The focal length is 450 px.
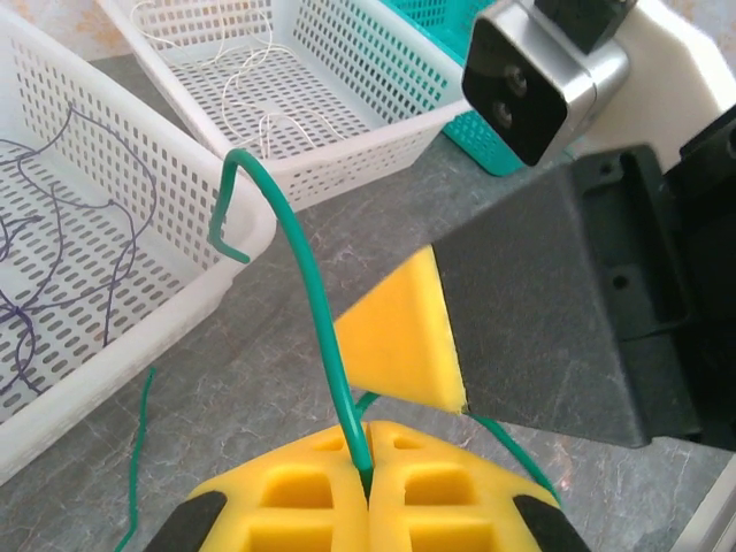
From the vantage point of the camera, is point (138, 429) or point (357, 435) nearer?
point (357, 435)

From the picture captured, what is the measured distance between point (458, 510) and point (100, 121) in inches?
15.28

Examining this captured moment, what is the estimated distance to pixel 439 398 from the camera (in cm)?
9.1

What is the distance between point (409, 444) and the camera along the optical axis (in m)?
0.08

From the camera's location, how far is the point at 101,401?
291mm

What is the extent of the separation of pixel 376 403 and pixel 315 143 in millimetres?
288

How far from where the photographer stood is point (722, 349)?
8.5 cm

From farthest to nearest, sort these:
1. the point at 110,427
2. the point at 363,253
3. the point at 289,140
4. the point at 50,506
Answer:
the point at 289,140, the point at 363,253, the point at 110,427, the point at 50,506

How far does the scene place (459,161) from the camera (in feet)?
1.73

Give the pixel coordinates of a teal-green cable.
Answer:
(303, 248)

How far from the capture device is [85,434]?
0.29m

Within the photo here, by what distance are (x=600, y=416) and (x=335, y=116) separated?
0.49m

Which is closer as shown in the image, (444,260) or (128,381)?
(444,260)

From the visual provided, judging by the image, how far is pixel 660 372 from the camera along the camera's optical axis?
0.09 metres

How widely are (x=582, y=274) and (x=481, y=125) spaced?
1.443ft

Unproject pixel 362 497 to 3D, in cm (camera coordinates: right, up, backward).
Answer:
(0.0, -3.2, -6.5)

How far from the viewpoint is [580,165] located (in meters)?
0.10

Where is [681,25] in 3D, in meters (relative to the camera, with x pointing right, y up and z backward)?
(0.076, 0.060, -0.107)
